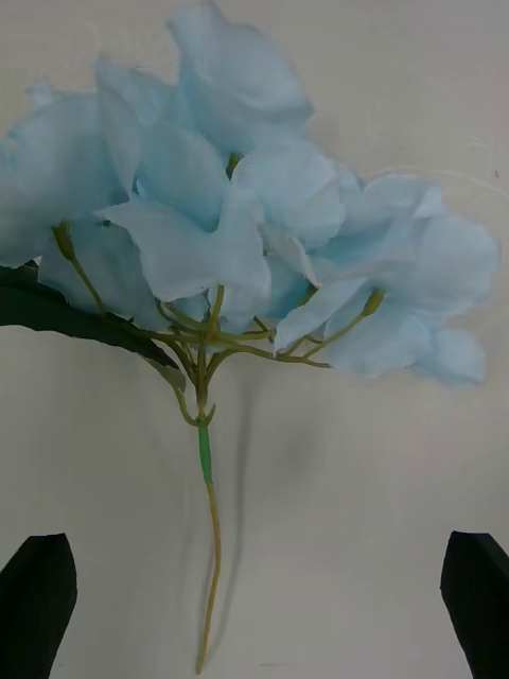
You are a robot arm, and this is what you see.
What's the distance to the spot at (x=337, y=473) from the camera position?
18.9 centimetres

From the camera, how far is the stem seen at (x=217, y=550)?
20.7 centimetres

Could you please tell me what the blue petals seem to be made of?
Fabric, as on an artificial flower

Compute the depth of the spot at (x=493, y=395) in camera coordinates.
17.1 centimetres

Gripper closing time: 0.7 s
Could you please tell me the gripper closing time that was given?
The gripper closing time given is 0.7 s.

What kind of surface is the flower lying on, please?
A plain, pale, lightly marked surface

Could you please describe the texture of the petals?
The petals look soft and slightly wrinkled, with wavy edges.

